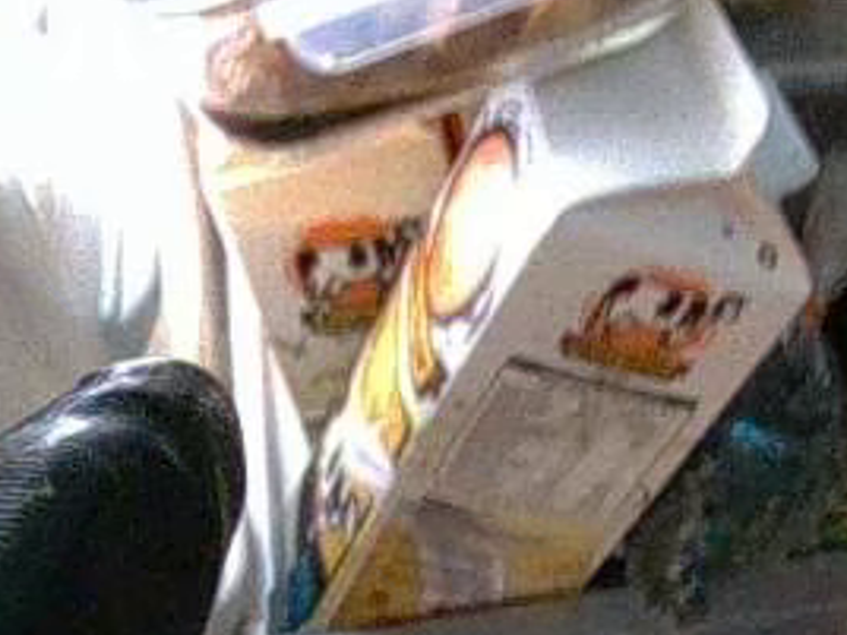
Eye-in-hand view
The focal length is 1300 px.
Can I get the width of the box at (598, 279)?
88 millimetres
